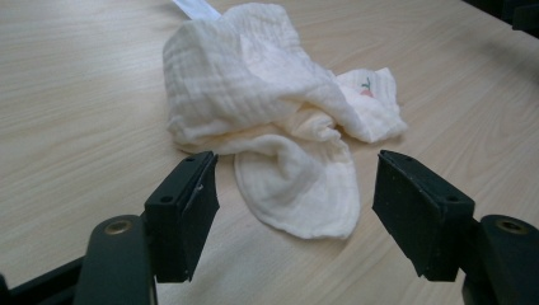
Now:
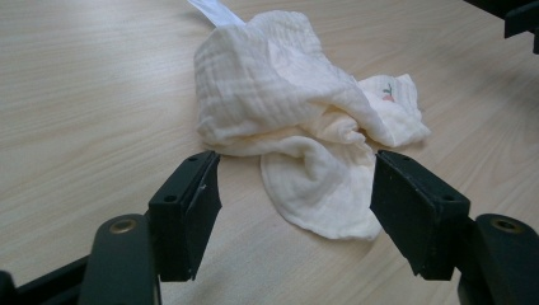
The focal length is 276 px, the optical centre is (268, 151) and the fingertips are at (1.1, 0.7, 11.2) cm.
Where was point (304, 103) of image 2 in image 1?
[276, 101]
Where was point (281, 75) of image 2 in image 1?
[252, 72]
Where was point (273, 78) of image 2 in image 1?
[243, 75]
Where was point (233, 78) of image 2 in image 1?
[201, 75]
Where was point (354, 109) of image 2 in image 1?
[328, 106]
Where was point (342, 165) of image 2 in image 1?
[317, 163]
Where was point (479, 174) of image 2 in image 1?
[455, 168]
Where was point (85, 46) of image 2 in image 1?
[51, 40]
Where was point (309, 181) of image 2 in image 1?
[282, 180]
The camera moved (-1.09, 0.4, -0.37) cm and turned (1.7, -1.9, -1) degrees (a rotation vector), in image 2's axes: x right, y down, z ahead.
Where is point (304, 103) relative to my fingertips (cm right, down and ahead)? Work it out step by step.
Match in image 1: (276, 101)
Lens distortion: small
Corrected for the turn = (276, 101) rotated by (-1.7, 1.9, 1) degrees = (286, 110)
Shift in x = 286 - 304 = -18 px
Pixels from centre = 286 - 268 = 18 px
Depth = (focal length × move right - pixels from centre × move ahead) / shift = (276 × (-1.09) - 18 × (-0.37)) / (-18) = (-300.84 - (-6.66)) / (-18) = -294.18 / (-18) = 16.3 cm
Right of the camera = (x - centre x) × depth / focal length = (304 - 268) × 16.3 / 276 = 2.1 cm
Down from the camera = (y - centre y) × depth / focal length = (103 - 151) × 16.3 / 276 = -2.8 cm
From the fingertips = (right, down, depth) - fingertips = (2.1, -2.8, 16.3) - (1.1, 0.7, 11.2) = (1.0, -3.5, 5.1) cm
Between the fingers? no
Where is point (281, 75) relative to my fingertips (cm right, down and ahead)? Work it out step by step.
Match in image 1: (252, 72)
Lens distortion: small
Corrected for the turn = (252, 72) rotated by (-1.7, 1.9, 1) degrees = (263, 81)
Shift in x = 263 - 281 = -18 px
Pixels from centre = 263 - 268 = -5 px
Depth = (focal length × move right - pixels from centre × move ahead) / shift = (276 × (-1.09) - (-5) × (-0.37)) / (-18) = (-300.84 - 1.85) / (-18) = -302.69 / (-18) = 16.8 cm
Right of the camera = (x - centre x) × depth / focal length = (281 - 268) × 16.8 / 276 = 0.8 cm
Down from the camera = (y - centre y) × depth / focal length = (75 - 151) × 16.8 / 276 = -4.6 cm
From the fingertips = (right, down, depth) - fingertips = (0.8, -4.6, 16.8) - (1.1, 0.7, 11.2) = (-0.3, -5.3, 5.6) cm
Between the fingers? no
